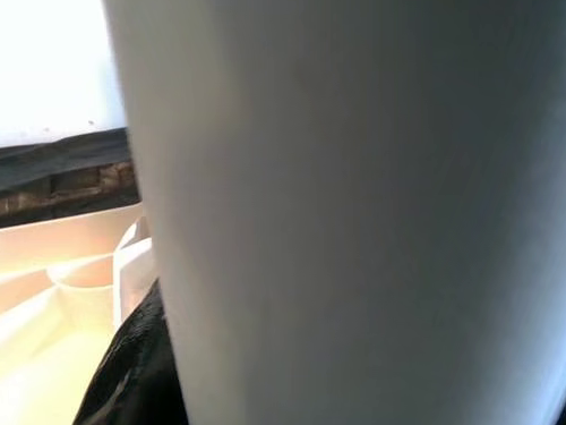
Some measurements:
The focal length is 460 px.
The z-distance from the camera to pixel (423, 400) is 2.4 inches.
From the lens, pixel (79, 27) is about 15.8 inches away.
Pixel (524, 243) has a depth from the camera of 2.1 inches.
